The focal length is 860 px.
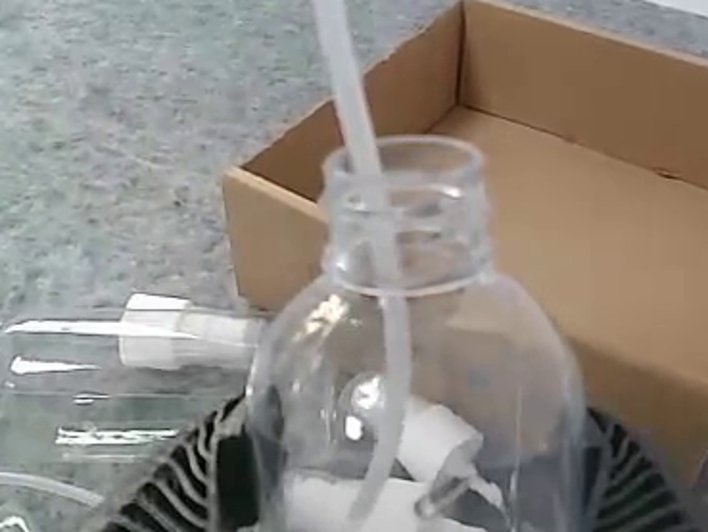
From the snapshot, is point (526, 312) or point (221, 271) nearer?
point (526, 312)

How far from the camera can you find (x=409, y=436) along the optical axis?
11.2 centimetres

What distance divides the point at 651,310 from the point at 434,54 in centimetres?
14.4

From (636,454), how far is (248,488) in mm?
53

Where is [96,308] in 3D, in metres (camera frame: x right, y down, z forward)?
(-0.086, 0.014, 0.302)

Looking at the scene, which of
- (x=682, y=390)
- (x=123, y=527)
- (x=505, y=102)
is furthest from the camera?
(x=505, y=102)

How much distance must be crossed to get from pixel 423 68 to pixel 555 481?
0.267 metres

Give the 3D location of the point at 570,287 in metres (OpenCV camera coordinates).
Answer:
(0.076, 0.007, 0.298)

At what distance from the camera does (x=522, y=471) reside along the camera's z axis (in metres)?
0.114

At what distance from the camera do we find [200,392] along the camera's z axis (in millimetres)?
272

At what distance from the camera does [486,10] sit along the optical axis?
35.7cm

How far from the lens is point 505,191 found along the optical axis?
0.337 meters

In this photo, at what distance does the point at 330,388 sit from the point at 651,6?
417mm

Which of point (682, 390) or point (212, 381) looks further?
point (212, 381)

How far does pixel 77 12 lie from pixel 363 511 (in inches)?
16.07

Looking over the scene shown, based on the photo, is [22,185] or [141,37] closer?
[22,185]

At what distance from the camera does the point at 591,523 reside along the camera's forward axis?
103mm

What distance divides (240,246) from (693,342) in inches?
6.02

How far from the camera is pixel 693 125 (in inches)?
13.00

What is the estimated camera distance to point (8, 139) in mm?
378

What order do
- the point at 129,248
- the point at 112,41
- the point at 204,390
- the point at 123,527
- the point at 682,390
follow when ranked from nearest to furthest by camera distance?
the point at 123,527
the point at 682,390
the point at 204,390
the point at 129,248
the point at 112,41

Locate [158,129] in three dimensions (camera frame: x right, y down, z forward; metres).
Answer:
(-0.084, -0.059, 0.380)

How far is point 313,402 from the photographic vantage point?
116 millimetres
